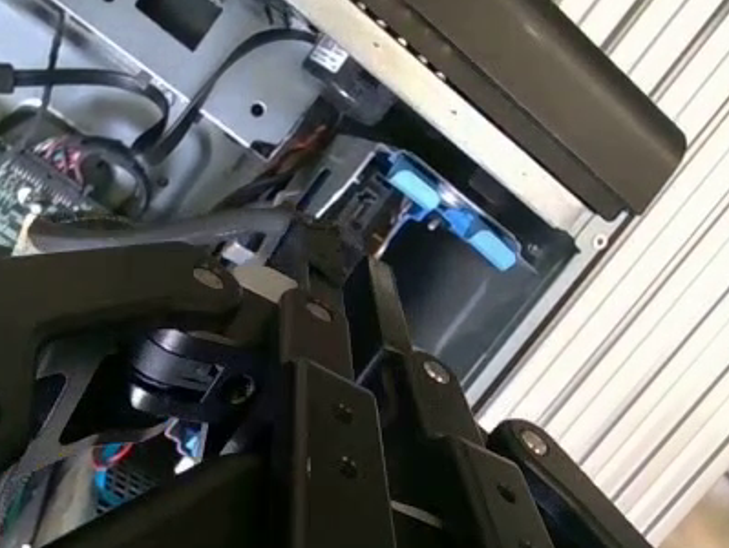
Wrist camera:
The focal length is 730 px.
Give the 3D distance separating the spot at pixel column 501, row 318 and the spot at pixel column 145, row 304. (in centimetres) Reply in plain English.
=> About 16.4 cm.
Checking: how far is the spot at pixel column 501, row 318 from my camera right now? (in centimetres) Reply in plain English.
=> Around 24.1 cm.
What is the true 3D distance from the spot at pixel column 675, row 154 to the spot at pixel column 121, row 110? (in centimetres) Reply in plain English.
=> Just about 23.1 cm.
